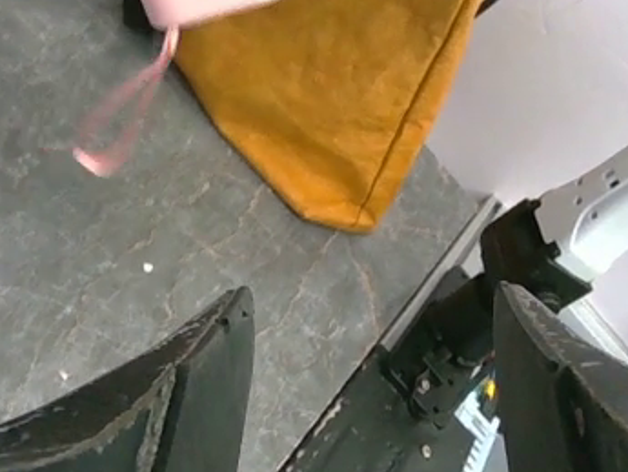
Question: What is the distance between the camera and the tote bag at pixel [335, 42]?
[1] 268 millimeters [2] 557 millimeters
Answer: 2

Question: Find the distance between the surface at [111, 328] and the camera.
[1] 807 millimeters [2] 1506 millimeters [3] 432 millimeters
Answer: 3

Question: How far away does the surface at [510, 97] sit from the point where this was shot?
[1] 1205 millimeters [2] 830 millimeters [3] 1749 millimeters [4] 2540 millimeters
Answer: 2

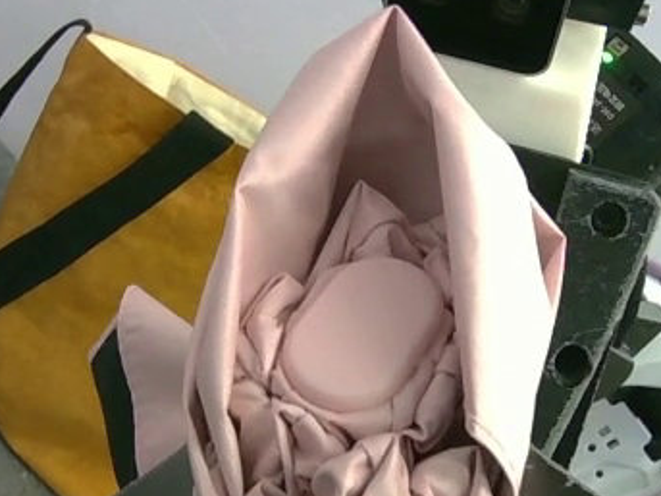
Question: What is the distance between the camera and the tote bag at pixel [35, 282]?
[1] 490 millimeters [2] 126 millimeters [3] 249 millimeters [4] 968 millimeters
Answer: 1

Question: Find the distance between the crumpled pink fabric at pixel [363, 359] and the camera.
[1] 65 millimeters [2] 93 millimeters
Answer: 2

Question: How far away does the surface at [116, 184] sit from the point where this was shot?
[1] 470 millimeters [2] 210 millimeters [3] 314 millimeters
Answer: 1

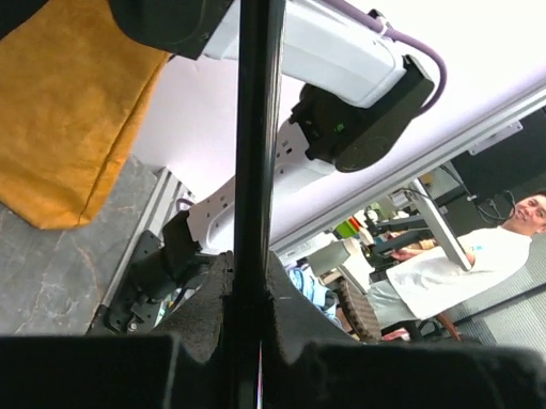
Question: What is the distance between the camera and the surface at [403, 2]?
[1] 688 millimeters [2] 463 millimeters
Answer: 1

Question: Find the distance between the shaft at pixel [258, 105] and the camera.
[1] 129 millimeters [2] 88 millimeters
Answer: 2

Question: How far away does the surface at [193, 273] sit from the point where this was shot?
[1] 535 millimeters [2] 1618 millimeters [3] 2814 millimeters [4] 930 millimeters
Answer: 1

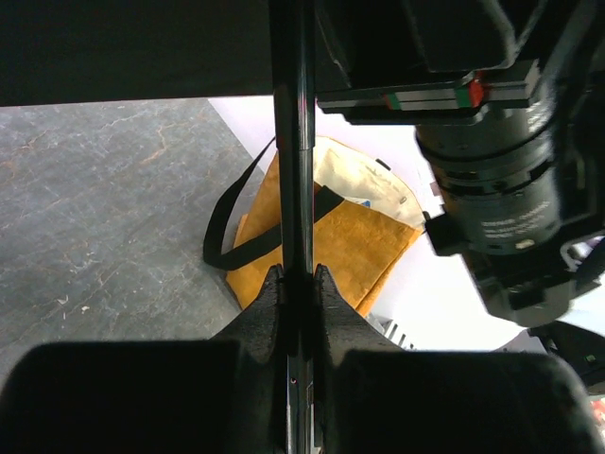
Question: What is the distance between the camera and the surface at [63, 216]?
[1] 305 millimeters [2] 480 millimeters [3] 194 millimeters
Answer: 2

Question: Find the distance between the shaft at pixel [292, 142] and the camera.
[1] 99 millimeters [2] 183 millimeters
Answer: 1

Question: How far away does the surface at [287, 112] sit from the point where this was shot?
[1] 46 millimeters [2] 22 millimeters [3] 97 millimeters [4] 203 millimeters
Answer: 3

